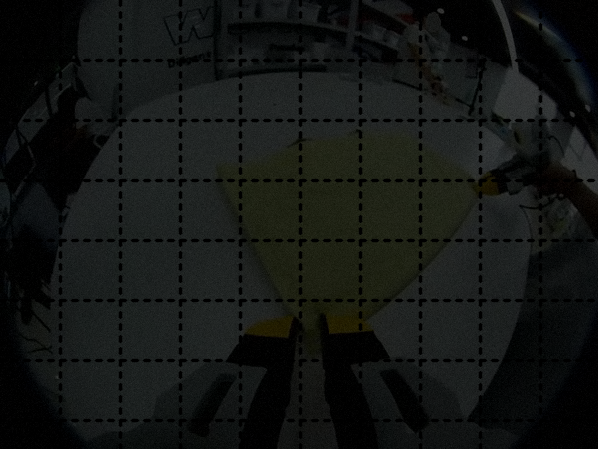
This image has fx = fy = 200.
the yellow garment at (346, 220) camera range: 17.0cm
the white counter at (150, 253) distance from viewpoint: 14.5cm
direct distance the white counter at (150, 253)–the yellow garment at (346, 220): 18.6cm
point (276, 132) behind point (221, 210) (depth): 11.3cm
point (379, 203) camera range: 19.0cm
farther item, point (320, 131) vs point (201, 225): Point (320, 131)
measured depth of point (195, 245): 15.6cm
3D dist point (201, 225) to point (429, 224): 22.8cm
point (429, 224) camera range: 17.8cm
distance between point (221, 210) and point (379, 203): 15.6cm
